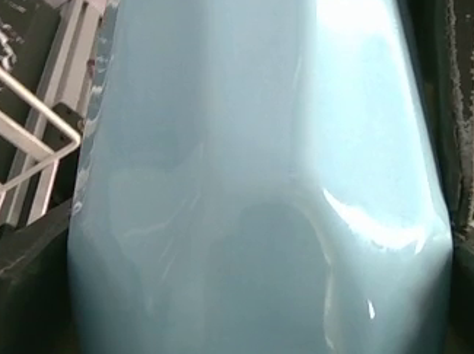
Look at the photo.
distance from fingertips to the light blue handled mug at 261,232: 6.2 cm
